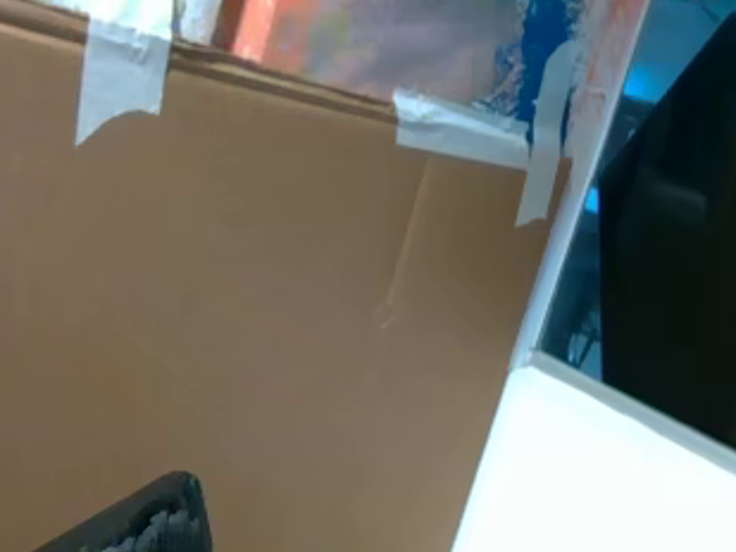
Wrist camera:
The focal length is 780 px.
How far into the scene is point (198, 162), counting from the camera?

About 0.543 m

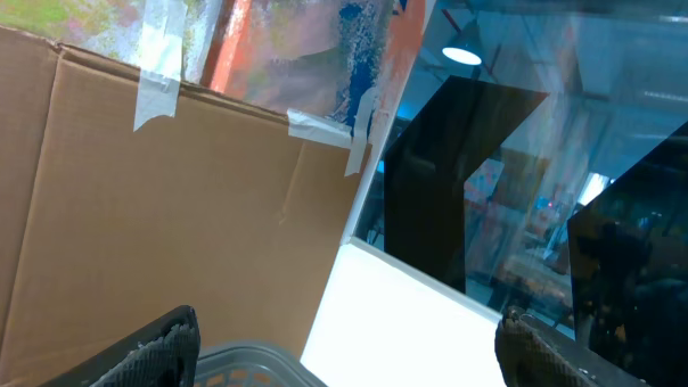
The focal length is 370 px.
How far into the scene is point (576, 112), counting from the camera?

About 0.651 m

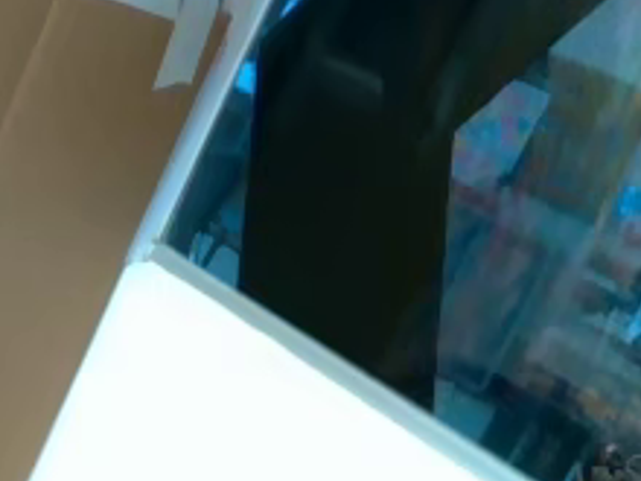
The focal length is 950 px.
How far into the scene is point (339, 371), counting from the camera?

About 0.822 m

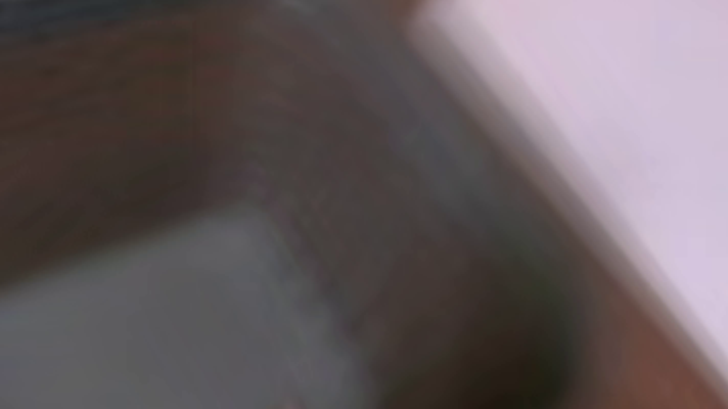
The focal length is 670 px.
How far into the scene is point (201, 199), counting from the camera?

About 0.507 m

